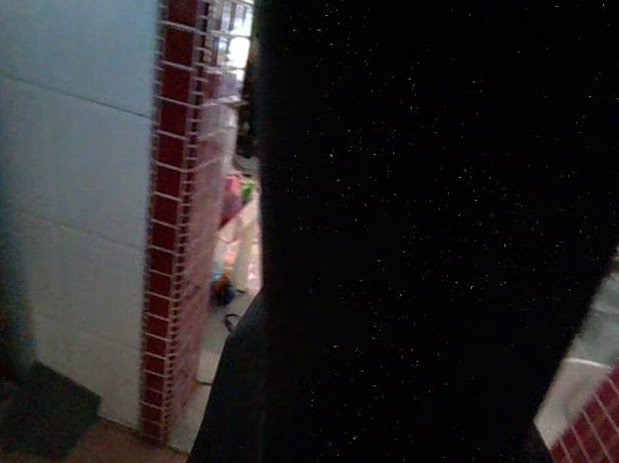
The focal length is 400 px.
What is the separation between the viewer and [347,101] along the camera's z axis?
0.061 m

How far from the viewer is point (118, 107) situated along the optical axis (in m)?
0.591

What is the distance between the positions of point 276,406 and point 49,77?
27.70 inches

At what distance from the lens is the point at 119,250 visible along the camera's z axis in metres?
0.707

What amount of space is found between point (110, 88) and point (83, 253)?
1.028 ft

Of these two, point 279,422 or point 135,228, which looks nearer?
point 279,422

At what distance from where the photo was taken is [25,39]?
22.82 inches

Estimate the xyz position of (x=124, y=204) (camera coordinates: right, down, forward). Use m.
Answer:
(-0.301, -0.045, 0.661)

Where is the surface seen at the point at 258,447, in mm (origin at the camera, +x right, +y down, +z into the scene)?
(-8, 34, 64)

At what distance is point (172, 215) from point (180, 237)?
0.042m

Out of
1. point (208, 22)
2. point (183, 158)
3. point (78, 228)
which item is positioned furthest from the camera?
point (78, 228)

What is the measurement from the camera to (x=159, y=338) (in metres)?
0.760

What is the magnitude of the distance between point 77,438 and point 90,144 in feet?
2.125

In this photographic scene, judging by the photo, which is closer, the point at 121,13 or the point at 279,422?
the point at 279,422

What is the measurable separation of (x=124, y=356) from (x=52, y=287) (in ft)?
0.637

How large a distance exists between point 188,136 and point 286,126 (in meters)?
0.558

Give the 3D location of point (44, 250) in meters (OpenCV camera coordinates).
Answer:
(-0.491, 0.036, 0.750)

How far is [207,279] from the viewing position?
0.858m

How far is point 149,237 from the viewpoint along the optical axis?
2.197 ft

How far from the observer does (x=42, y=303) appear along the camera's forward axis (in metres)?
0.813

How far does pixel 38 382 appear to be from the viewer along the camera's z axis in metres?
0.879

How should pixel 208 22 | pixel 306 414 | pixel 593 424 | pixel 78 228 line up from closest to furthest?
pixel 306 414
pixel 208 22
pixel 78 228
pixel 593 424

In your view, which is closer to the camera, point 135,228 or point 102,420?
point 135,228
